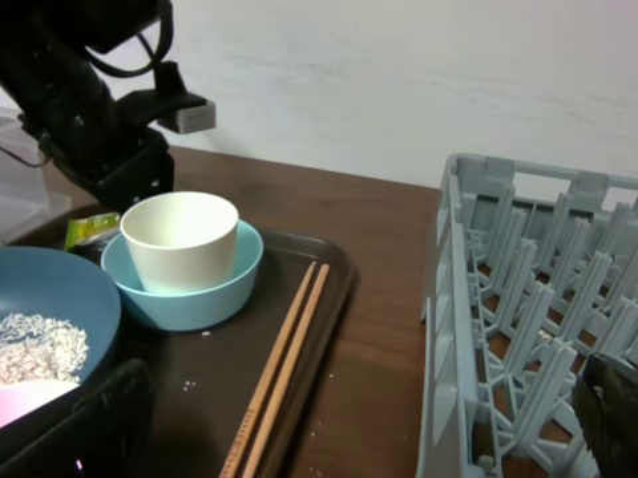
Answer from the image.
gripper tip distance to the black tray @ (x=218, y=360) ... 238 mm
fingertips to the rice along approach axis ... 158 mm
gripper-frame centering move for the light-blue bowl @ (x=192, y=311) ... 121 mm to the left, 107 mm down
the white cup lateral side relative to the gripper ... left
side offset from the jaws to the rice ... 225 mm to the left
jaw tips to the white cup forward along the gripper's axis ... 233 mm
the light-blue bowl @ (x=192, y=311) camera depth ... 311 mm
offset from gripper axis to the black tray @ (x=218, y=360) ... 100 mm to the left, 135 mm down
